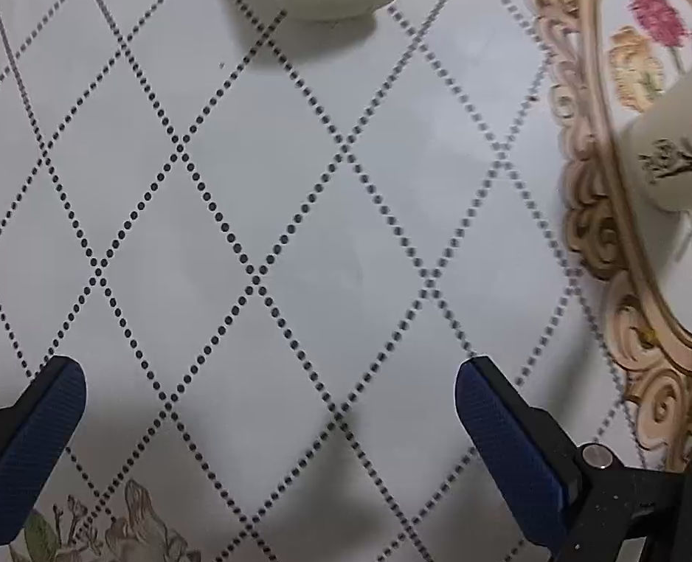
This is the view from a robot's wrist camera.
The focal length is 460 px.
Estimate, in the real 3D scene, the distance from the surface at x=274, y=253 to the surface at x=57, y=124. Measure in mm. 126 mm
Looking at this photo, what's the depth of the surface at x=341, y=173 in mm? 187 mm
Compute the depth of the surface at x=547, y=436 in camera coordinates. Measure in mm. 84 mm
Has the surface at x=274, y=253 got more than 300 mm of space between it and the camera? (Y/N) N
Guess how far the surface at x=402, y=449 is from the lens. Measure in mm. 187 mm
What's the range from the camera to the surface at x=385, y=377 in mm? 187 mm
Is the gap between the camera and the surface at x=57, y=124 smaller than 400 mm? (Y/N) Y
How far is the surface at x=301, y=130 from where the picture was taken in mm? 186 mm
